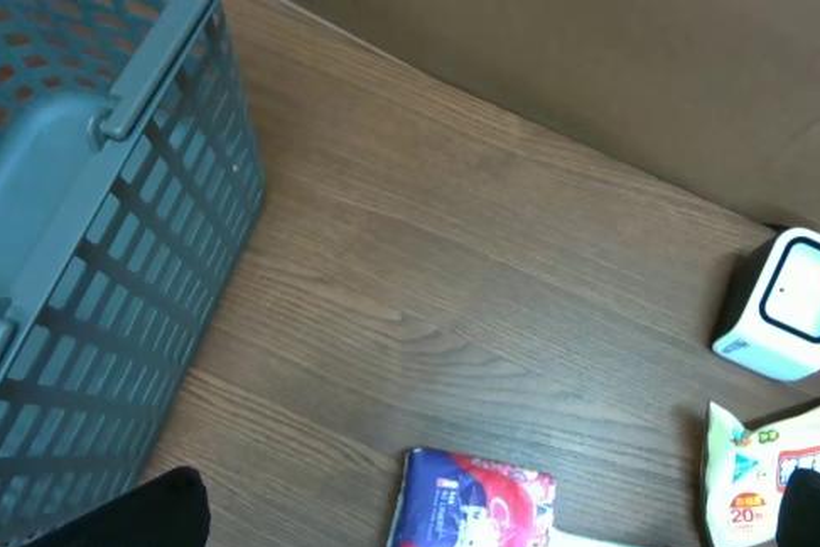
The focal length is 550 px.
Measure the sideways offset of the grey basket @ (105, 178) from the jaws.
17.4 cm left
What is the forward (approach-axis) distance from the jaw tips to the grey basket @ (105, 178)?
17.9 cm
